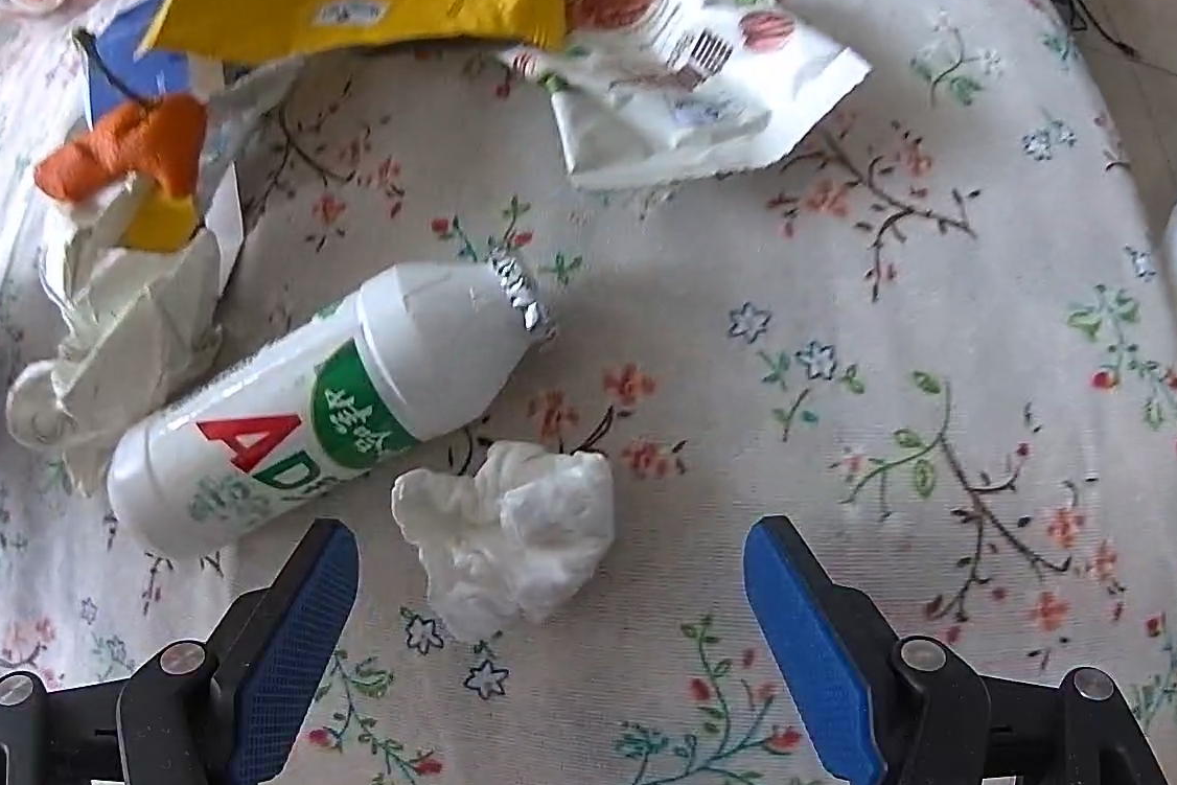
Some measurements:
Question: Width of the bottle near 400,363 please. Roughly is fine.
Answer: 3 centimetres

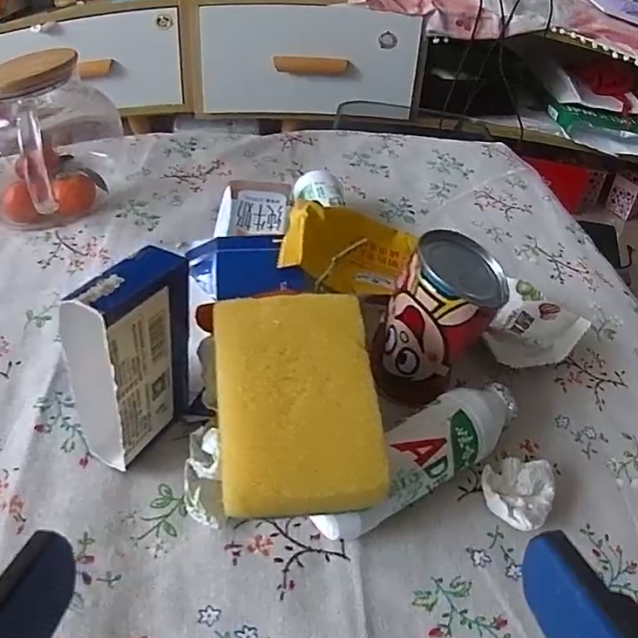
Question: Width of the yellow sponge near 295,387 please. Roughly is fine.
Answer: 6 centimetres

